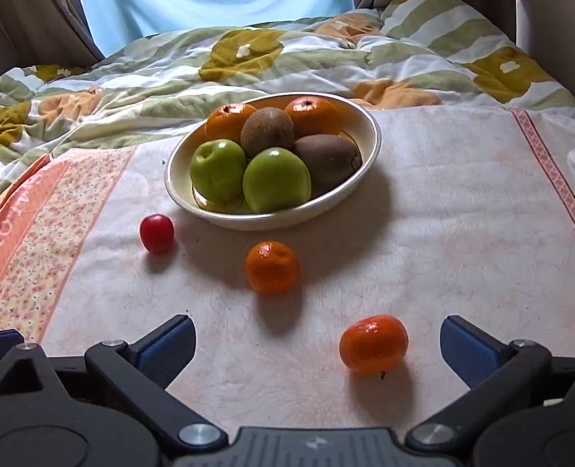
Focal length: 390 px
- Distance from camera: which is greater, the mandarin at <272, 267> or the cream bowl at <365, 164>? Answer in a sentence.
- Of the mandarin at <272, 267> and the cream bowl at <365, 164>, the one sitting further away is the cream bowl.
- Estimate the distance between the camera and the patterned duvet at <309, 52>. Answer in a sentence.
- The camera sees the patterned duvet at <309, 52> at a depth of 90.2 cm.
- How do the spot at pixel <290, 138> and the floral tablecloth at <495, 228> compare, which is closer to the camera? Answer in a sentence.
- Between the floral tablecloth at <495, 228> and the spot at pixel <290, 138>, the nearer to the camera turns out to be the floral tablecloth at <495, 228>.
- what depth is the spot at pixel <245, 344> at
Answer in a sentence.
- From the lens, the spot at pixel <245, 344> is about 26.0 cm away.
